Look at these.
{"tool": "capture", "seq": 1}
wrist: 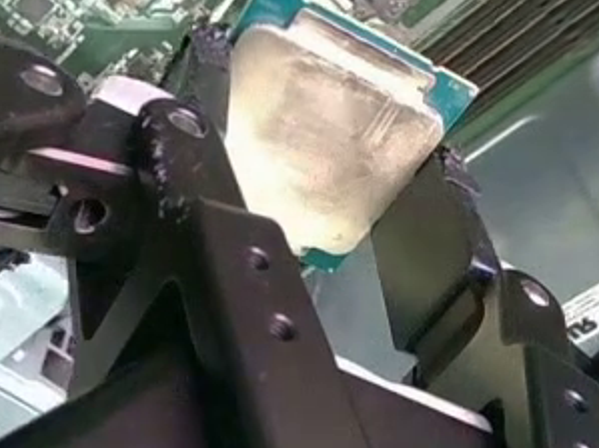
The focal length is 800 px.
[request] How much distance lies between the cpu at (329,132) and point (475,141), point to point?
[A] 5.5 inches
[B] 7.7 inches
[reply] [B] 7.7 inches
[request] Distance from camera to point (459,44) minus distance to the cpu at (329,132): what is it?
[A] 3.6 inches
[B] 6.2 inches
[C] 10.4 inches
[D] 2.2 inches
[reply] [B] 6.2 inches
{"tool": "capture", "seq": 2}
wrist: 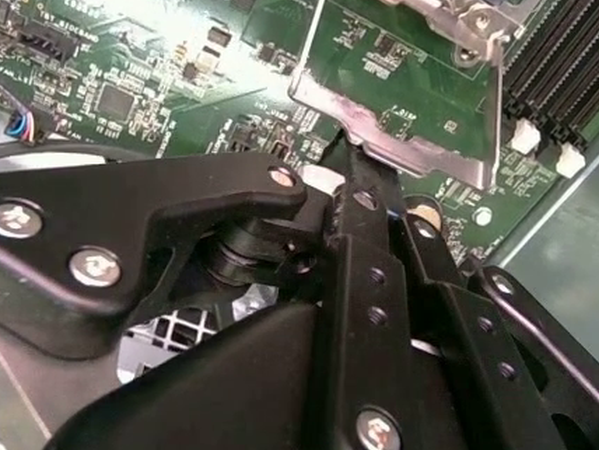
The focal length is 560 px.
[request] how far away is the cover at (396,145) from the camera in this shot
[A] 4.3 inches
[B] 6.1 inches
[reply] [B] 6.1 inches
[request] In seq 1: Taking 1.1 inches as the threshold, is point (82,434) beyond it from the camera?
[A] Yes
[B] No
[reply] [A] Yes
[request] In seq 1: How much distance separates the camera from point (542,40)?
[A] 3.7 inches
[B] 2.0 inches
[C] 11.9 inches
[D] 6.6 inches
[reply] [C] 11.9 inches
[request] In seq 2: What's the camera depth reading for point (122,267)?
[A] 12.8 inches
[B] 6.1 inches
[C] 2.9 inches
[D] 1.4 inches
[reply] [C] 2.9 inches
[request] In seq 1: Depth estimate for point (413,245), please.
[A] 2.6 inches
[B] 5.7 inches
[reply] [B] 5.7 inches
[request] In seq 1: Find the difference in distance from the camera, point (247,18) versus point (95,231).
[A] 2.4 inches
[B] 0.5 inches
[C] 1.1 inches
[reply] [C] 1.1 inches
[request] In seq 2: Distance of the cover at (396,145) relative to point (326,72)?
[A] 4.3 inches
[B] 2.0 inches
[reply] [B] 2.0 inches
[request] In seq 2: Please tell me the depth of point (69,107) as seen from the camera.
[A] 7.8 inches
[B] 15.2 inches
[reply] [A] 7.8 inches
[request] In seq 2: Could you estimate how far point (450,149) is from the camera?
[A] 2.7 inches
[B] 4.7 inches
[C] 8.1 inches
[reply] [C] 8.1 inches
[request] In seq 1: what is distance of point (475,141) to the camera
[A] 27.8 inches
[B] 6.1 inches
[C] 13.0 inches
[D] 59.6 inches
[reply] [C] 13.0 inches
